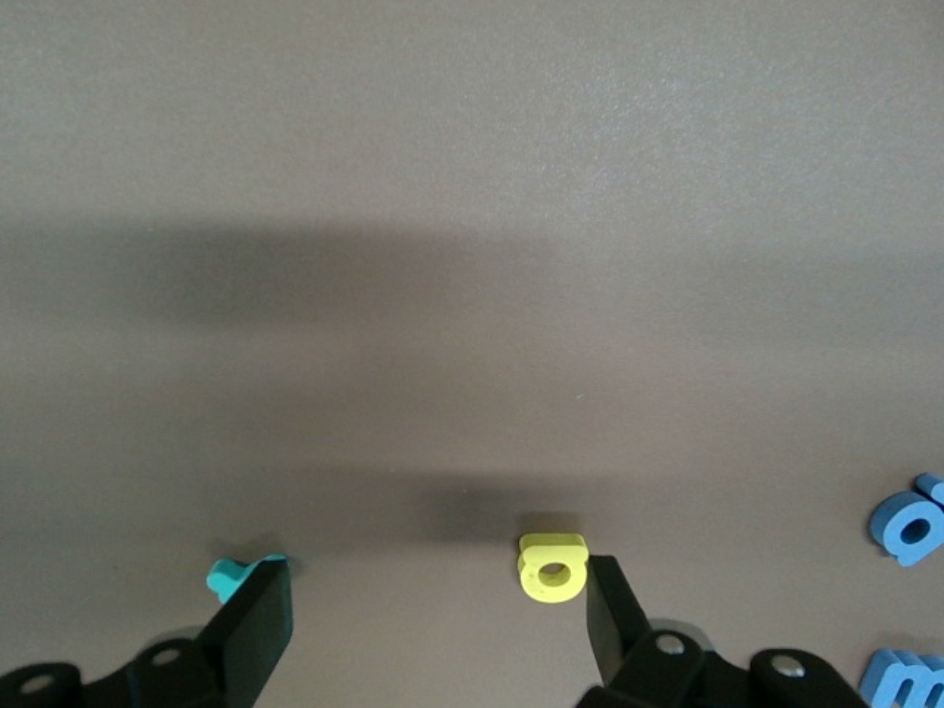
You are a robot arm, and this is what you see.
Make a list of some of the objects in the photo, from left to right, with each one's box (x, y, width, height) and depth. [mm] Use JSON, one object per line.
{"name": "teal foam piece", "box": [206, 555, 82, 48], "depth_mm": 201}
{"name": "yellow foam letter", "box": [518, 534, 71, 69], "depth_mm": 215}
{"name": "teal foam piece", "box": [869, 491, 75, 75], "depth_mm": 216}

